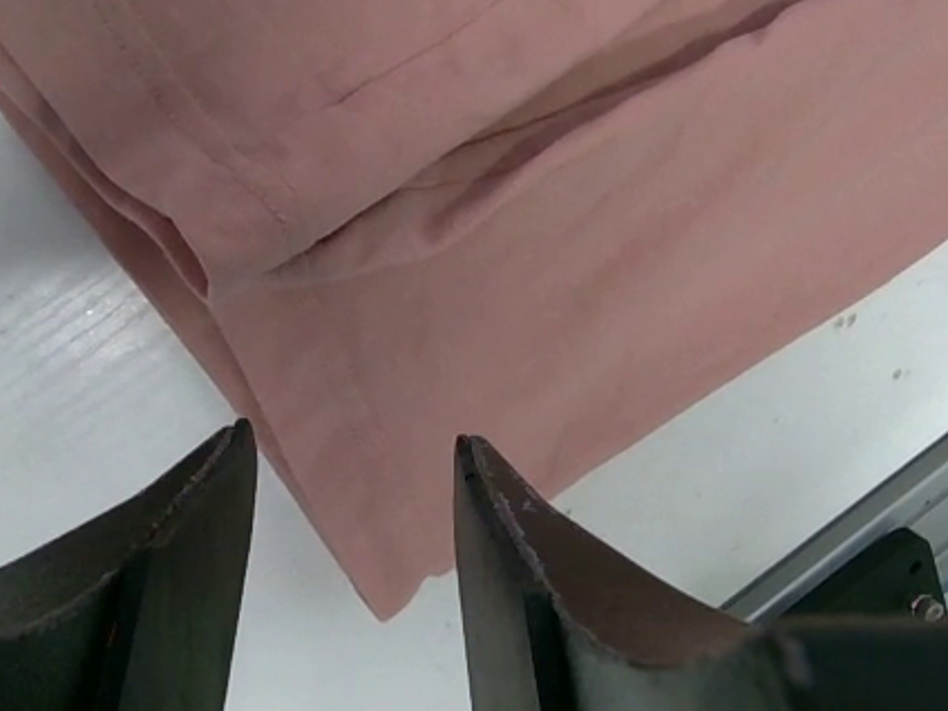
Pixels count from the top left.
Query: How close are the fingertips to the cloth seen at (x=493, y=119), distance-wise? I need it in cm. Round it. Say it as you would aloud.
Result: nine centimetres
